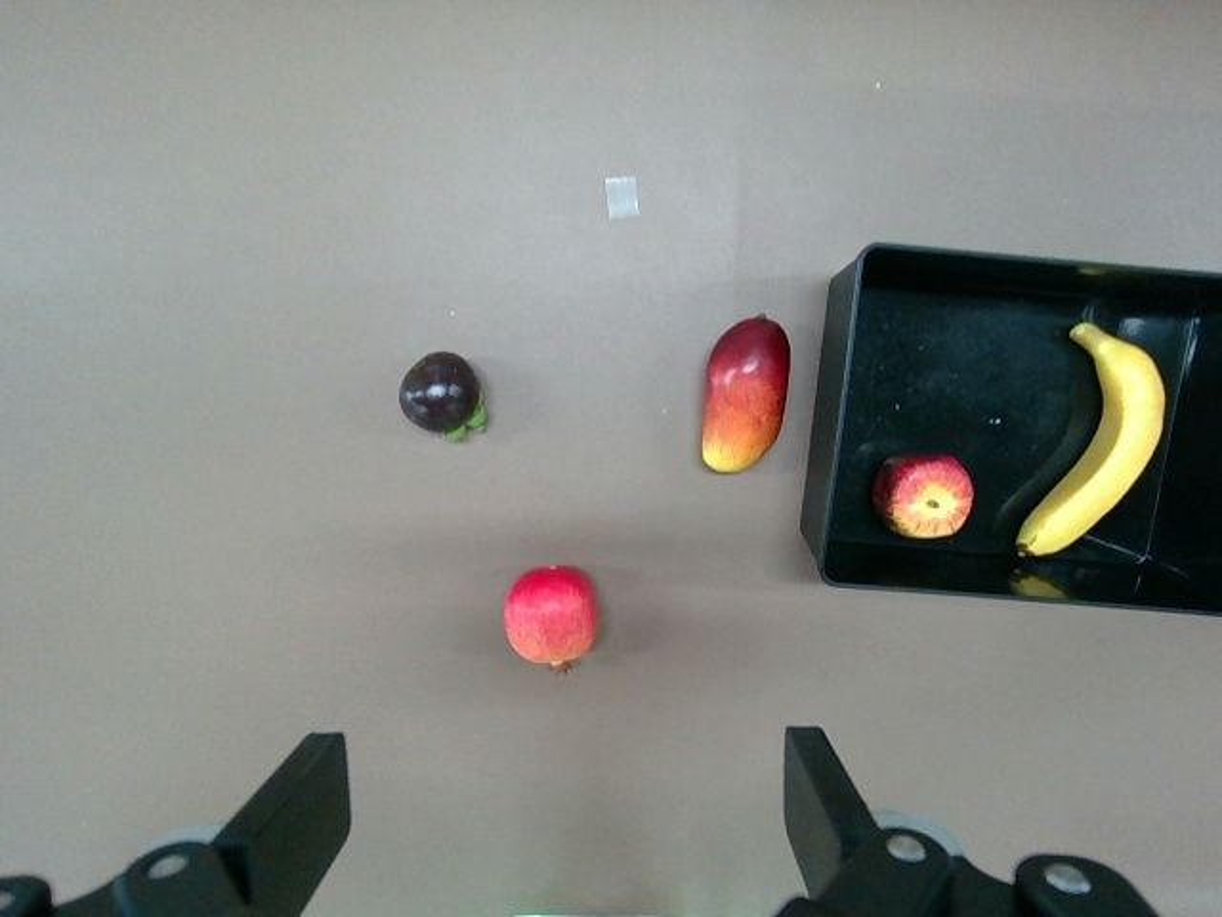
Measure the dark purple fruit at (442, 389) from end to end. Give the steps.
True size ~ 6.2 cm
Opposite edges: (442, 352), (442, 434)
Size in the image = 434 - 352 = 82 px
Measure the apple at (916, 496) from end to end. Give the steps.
True size ~ 7.2 cm
Opposite edges: (873, 496), (972, 496)
Size in the image = 972 - 873 = 99 px
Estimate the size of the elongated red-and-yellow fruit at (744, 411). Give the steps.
True size ~ 11.6 cm
Opposite edges: (739, 470), (753, 318)
Size in the image = sqrt((753 - 739)**2 + (470 - 318)**2) = 153 px
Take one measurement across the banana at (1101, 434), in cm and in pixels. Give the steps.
True size ~ 15.9 cm
Opposite edges: (1074, 541), (1125, 343)
Size in the image = sqrt((1125 - 1074)**2 + (541 - 343)**2) = 204 px
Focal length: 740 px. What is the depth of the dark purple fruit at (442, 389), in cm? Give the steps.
Depth = focal length * true size / size in the image = 740 * 6.2 / 82 = 56.0 cm
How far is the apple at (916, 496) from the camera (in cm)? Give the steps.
Depth = focal length * true size / size in the image = 740 * 7.2 / 99 = 53.8 cm
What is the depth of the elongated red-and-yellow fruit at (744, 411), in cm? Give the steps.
Depth = focal length * true size / size in the image = 740 * 11.6 / 153 = 56.1 cm
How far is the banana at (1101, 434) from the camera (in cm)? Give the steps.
Depth = focal length * true size / size in the image = 740 * 15.9 / 204 = 57.7 cm
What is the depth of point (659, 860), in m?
0.67
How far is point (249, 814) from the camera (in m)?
0.12
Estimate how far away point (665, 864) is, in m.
0.68
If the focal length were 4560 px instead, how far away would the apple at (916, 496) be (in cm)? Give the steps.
Depth = focal length * true size / size in the image = 4560 * 7.2 / 99 = 331.6 cm
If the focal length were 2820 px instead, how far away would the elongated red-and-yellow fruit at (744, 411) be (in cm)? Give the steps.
Depth = focal length * true size / size in the image = 2820 * 11.6 / 153 = 213.8 cm
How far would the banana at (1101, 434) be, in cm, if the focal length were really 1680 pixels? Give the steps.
Depth = focal length * true size / size in the image = 1680 * 15.9 / 204 = 130.9 cm
